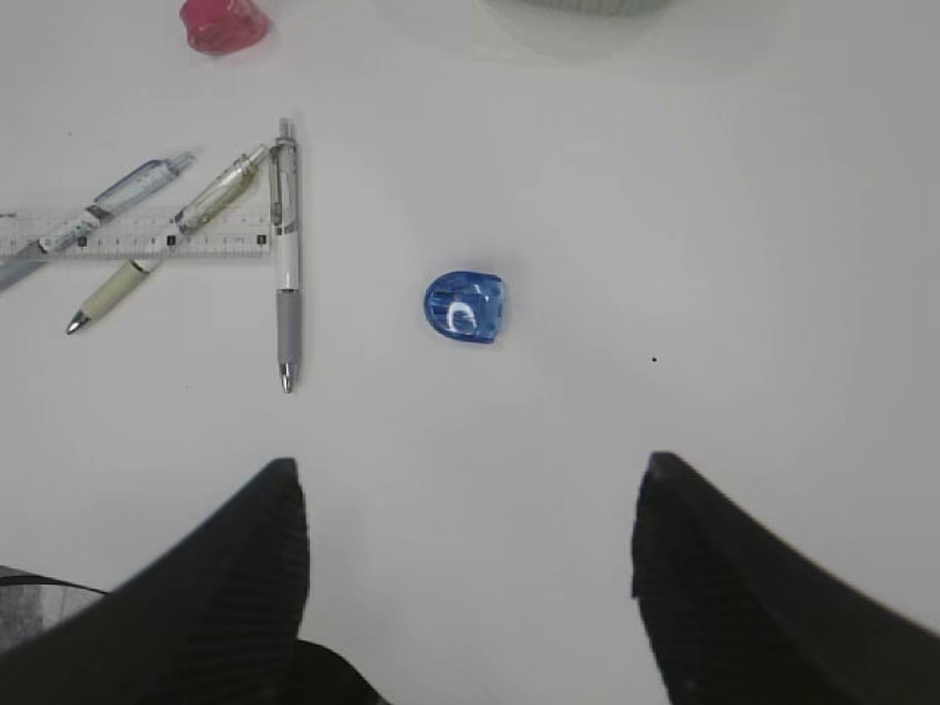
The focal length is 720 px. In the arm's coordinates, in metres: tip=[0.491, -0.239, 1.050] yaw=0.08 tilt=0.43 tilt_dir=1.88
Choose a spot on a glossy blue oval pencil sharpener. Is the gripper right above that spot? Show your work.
Glossy blue oval pencil sharpener: pixel (461, 300)
Spot straight below the gripper: (507, 366)
Gap right in the picture: about -0.023 m
Gap up in the picture: about 0.035 m
Picture right, in the arm's axes = (cos(yaw), sin(yaw)) = (cos(0.08), sin(0.08)) = (0.997, 0.080)
Picture up, in the arm's axes = (-sin(yaw), cos(yaw)) = (-0.080, 0.997)
Move = gap right * picture right + gap up * picture up = -0.023 * (0.997, 0.080) + 0.035 * (-0.080, 0.997) = (-0.026, 0.033) m
New position = tip + move = (0.491, -0.239) + (-0.026, 0.033) = (0.465, -0.206) m
Distance to move = sqrt((-0.026)^2 + 0.033^2) = 0.042 m
Lined up (within 0.02 m)? 0.042 >= 0.02, so no
